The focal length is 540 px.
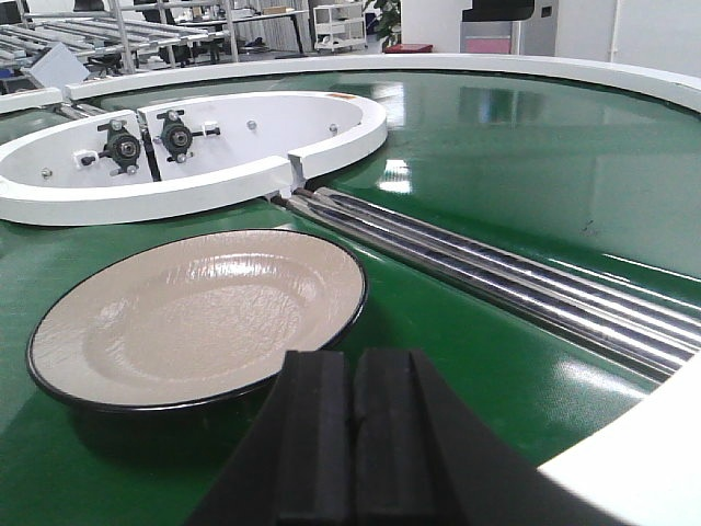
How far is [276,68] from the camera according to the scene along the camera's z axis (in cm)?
157.1

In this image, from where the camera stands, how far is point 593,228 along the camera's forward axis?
1.702 ft

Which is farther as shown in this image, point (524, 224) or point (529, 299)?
point (524, 224)

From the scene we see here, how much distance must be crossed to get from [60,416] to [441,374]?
0.242 m

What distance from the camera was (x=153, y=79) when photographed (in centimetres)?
150.8

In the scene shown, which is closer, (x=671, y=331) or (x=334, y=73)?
(x=671, y=331)

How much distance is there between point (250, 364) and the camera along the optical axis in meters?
0.344

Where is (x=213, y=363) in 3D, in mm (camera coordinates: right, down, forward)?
(-88, 75, 350)

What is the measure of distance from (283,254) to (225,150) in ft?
2.458

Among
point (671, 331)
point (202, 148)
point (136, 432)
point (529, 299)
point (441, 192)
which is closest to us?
point (136, 432)

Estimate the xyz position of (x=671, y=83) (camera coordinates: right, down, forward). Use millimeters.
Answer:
(549, -279, 927)

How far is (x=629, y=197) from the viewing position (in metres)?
0.575

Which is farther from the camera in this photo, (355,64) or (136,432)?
(355,64)

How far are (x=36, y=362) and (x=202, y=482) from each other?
0.127 metres

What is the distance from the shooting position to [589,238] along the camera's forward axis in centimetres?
50.1

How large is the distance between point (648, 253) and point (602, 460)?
27.4 cm

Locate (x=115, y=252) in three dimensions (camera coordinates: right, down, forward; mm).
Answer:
(-239, 5, 555)

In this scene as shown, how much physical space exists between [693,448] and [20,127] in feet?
4.338

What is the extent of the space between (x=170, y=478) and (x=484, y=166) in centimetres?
55.0

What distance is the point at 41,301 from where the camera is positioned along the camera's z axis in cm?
47.8

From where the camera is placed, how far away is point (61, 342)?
34.9 centimetres

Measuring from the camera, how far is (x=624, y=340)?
14.41 inches

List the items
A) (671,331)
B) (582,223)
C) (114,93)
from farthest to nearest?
(114,93)
(582,223)
(671,331)
